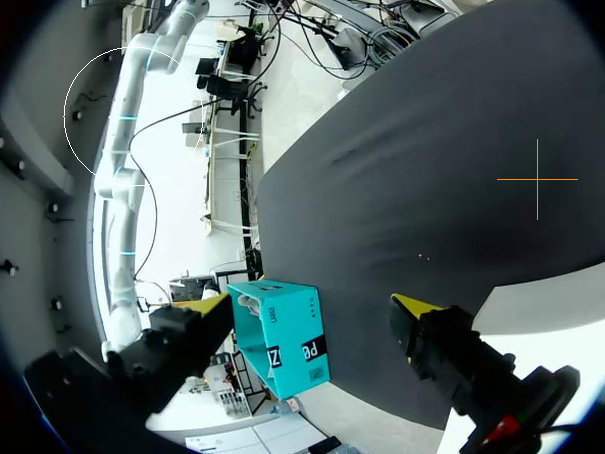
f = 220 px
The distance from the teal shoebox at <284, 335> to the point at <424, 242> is 0.37m.
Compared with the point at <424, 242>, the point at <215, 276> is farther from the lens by 2.32m.
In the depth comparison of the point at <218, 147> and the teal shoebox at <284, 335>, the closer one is the teal shoebox at <284, 335>.
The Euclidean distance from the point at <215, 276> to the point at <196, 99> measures 3.29m.
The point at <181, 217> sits 2.87m from the camera.
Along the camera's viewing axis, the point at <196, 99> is 3.24m out.
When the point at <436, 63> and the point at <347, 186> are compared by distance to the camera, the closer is the point at <436, 63>.
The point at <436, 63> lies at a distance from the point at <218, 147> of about 3.73m.
